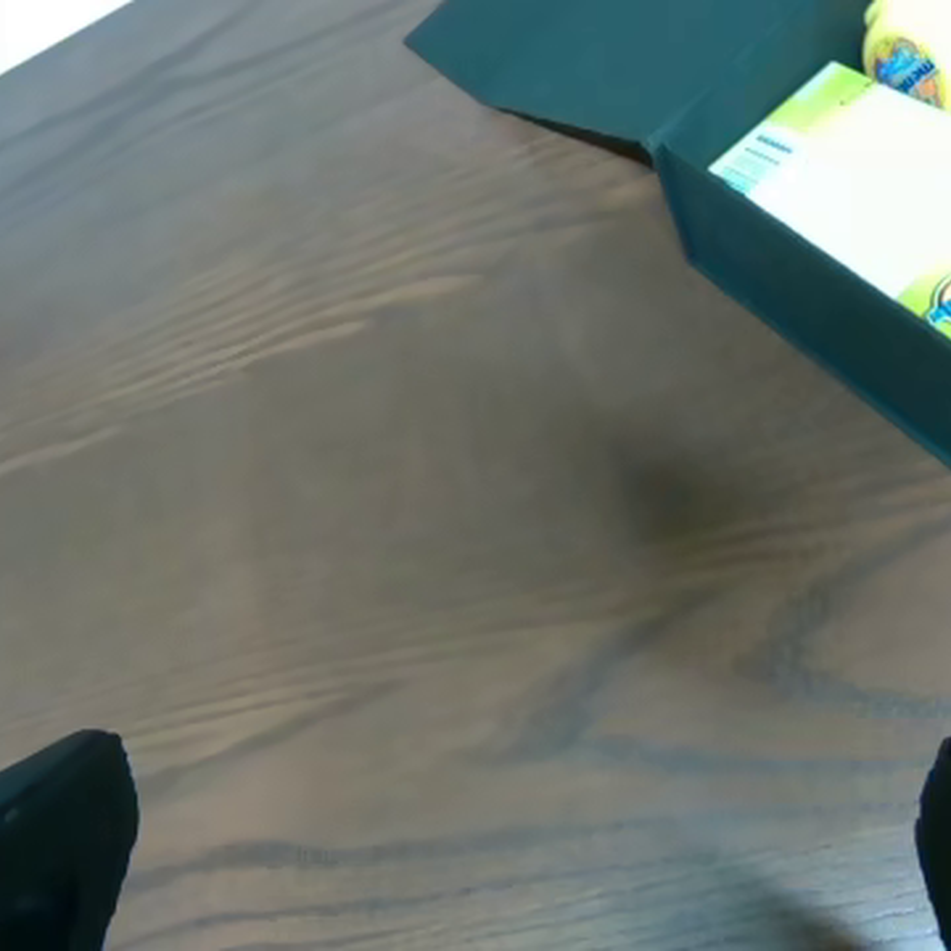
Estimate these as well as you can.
<question>Along the gripper's forward direction, how far do the fingertips have left to the box at 645,75? A rough figure will do. Reply in plain English.</question>
<answer>0.40 m along the approach axis.</answer>
<question>How should the TCP move vertically in its camera image, up or down, to point straight at the box at 645,75? Reply in plain English.</question>
<answer>Shift up.</answer>
<question>In this wrist-cam shot, is the box at 645,75 on the left or the right side of the fingers? Reply in plain English.</question>
<answer>Right, no doubt.</answer>
